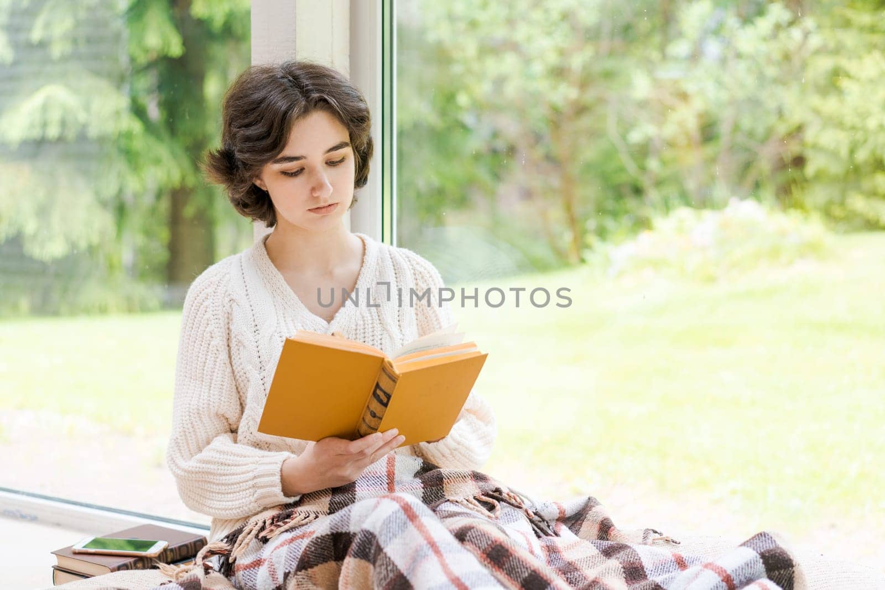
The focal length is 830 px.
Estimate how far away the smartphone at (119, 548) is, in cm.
169.8
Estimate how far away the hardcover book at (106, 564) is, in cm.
171.8
